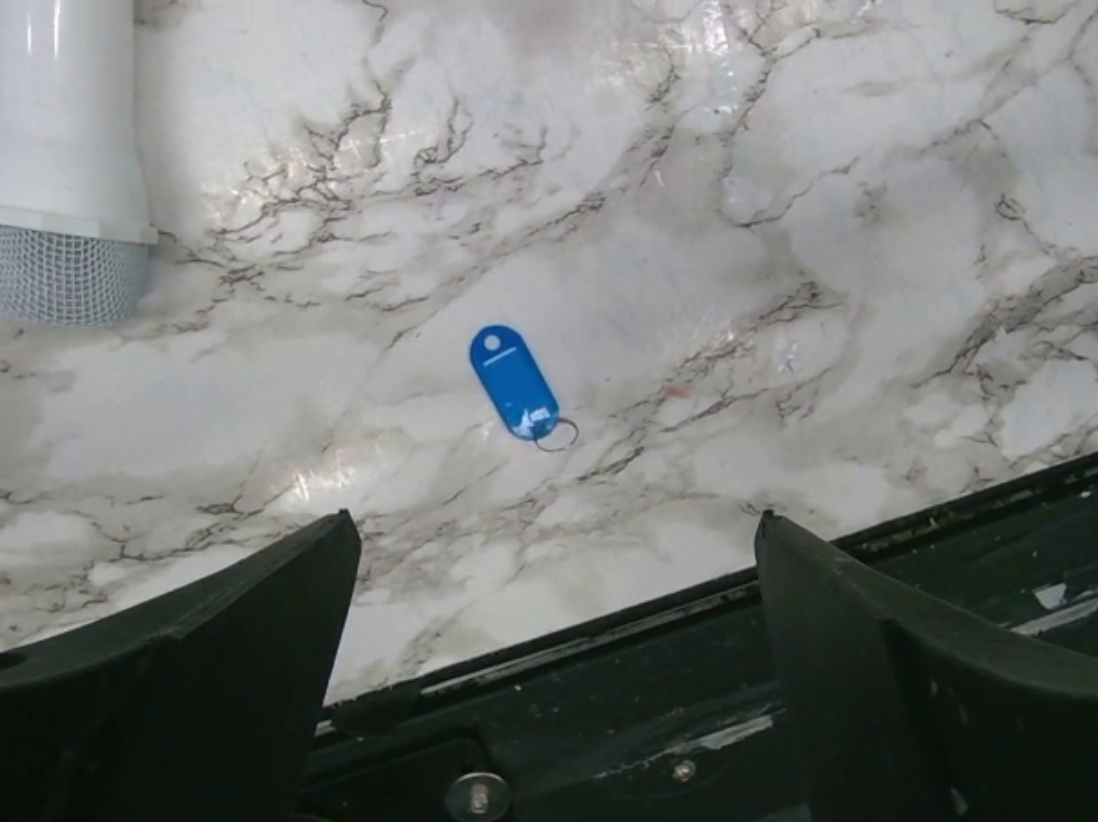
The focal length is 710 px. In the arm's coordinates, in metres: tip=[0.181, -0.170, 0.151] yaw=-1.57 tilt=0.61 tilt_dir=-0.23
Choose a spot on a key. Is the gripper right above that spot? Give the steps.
Key: pixel (512, 381)
Going straight down, the gripper lands at: (513, 394)
Gap right in the image ≈ 0.000 m
Gap up in the image ≈ 0.005 m
Image right, in the arm's axes = (cos(yaw), sin(yaw)) = (cos(-1.57), sin(-1.57)) = (0.001, -1.000)
Image up, in the arm's axes = (-sin(yaw), cos(yaw)) = (1.000, 0.001)
Move = gap right × image right + gap up × image up = 0.000 × (0.001, -1.000) + 0.005 × (1.000, 0.001) = (0.005, 0.000) m
Target = tip + move = (0.181, -0.170) + (0.005, 0.000) = (0.186, -0.170) m
Length of the move = √(0.005² + 0.000²) = 0.005 m
Lined up (within 0.02 m)? 0.005 < 0.02, so yes
